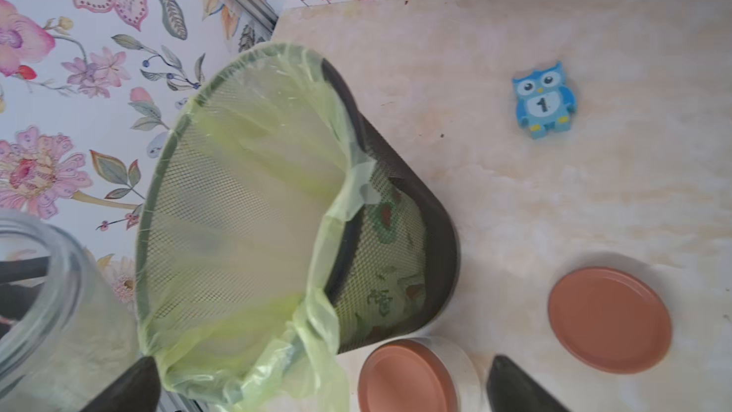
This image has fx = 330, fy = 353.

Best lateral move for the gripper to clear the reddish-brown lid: left.
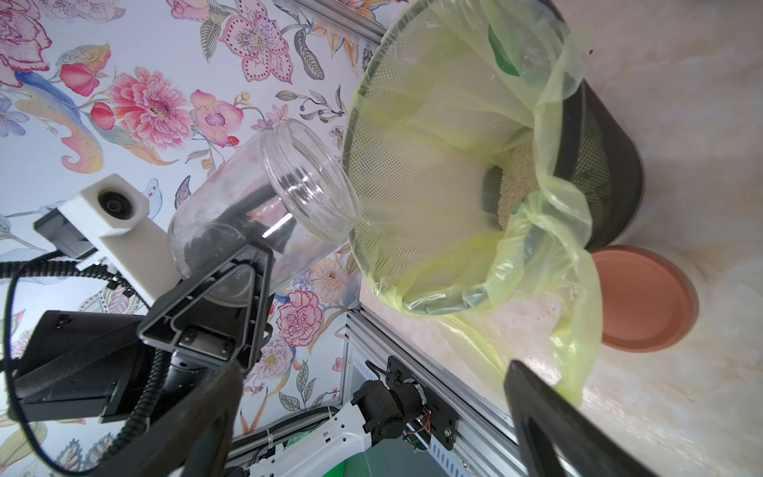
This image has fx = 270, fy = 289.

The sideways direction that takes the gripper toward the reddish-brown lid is right.
